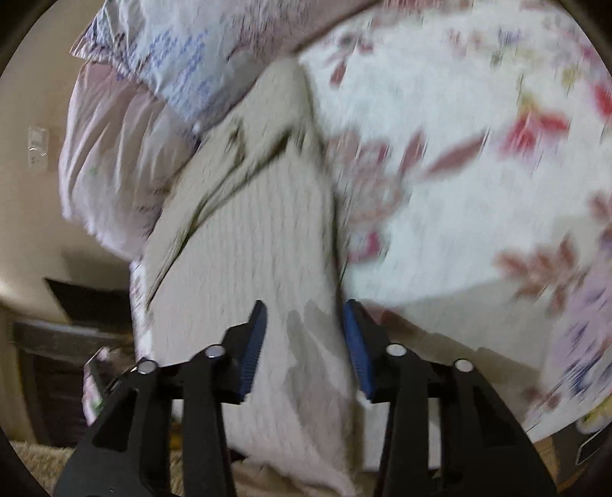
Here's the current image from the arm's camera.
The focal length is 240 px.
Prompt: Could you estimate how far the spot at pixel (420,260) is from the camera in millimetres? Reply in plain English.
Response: The camera is 109 mm from the spot at pixel (420,260).

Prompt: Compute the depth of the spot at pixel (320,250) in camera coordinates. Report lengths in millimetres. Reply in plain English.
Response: Somewhere near 148 mm.

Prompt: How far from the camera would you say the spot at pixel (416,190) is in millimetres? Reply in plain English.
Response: About 113 mm.

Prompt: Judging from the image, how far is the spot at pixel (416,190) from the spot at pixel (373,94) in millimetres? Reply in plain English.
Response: Around 84 mm, point to point.

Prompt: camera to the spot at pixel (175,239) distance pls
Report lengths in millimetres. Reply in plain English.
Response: The camera is 326 mm from the spot at pixel (175,239).

